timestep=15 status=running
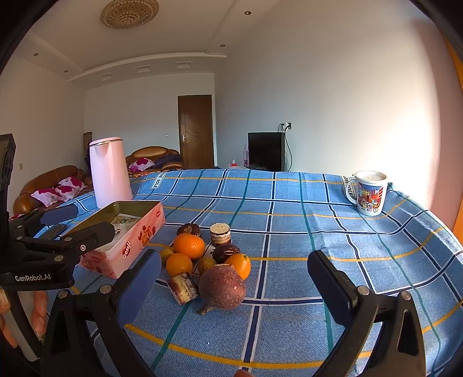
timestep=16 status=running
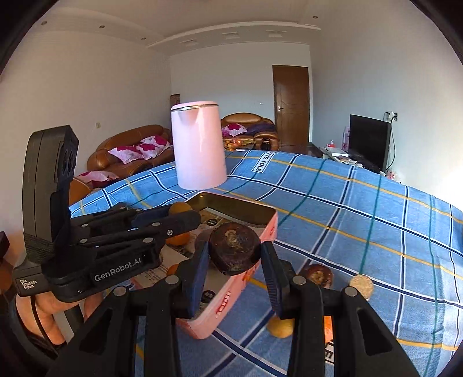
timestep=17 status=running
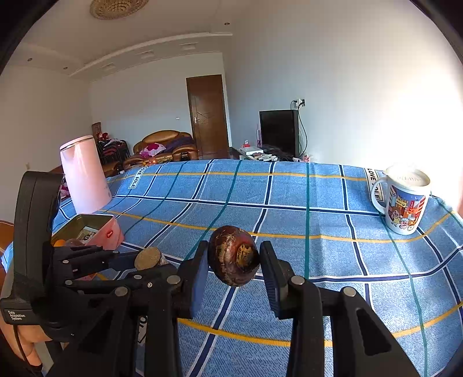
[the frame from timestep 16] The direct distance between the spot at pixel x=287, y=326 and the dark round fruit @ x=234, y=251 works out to 0.096 m.
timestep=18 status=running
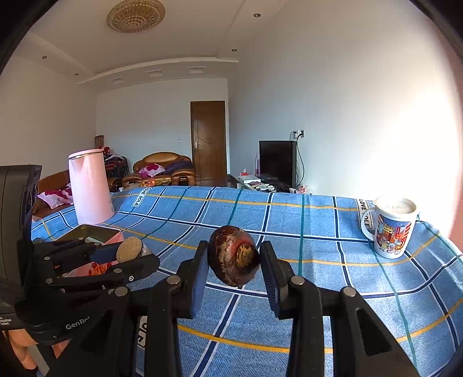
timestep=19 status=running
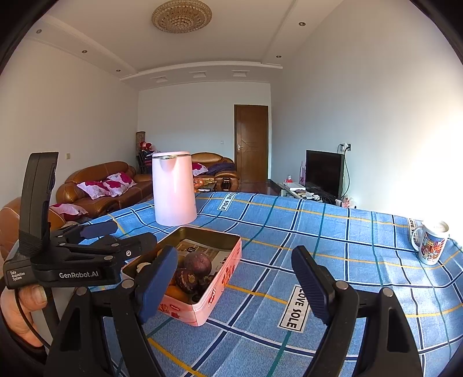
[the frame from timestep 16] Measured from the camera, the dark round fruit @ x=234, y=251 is 0.111 m away.
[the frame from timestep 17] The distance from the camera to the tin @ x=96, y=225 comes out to 0.290 m.
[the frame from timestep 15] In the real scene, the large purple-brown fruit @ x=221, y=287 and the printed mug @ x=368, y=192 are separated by 0.391 m, point to point.
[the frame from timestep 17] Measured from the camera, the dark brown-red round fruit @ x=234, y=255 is 0.105 m away.
